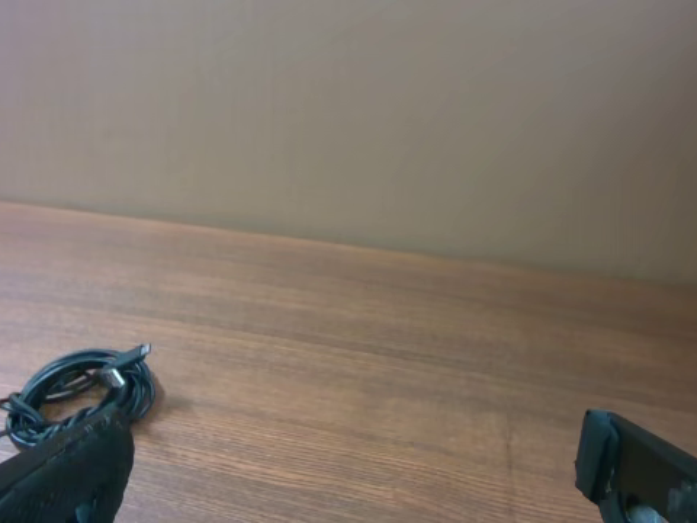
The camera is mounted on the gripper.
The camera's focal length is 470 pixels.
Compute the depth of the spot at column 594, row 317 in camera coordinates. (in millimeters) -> Relative to the camera, the spot at column 594, row 317 sits at a depth of 509 millimeters.
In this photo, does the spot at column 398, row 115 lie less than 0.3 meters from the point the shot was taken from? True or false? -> false
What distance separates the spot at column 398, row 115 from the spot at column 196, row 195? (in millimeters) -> The direct distance between the spot at column 398, row 115 and the spot at column 196, row 195 works out to 303 millimeters.
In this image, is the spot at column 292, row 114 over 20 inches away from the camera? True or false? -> true
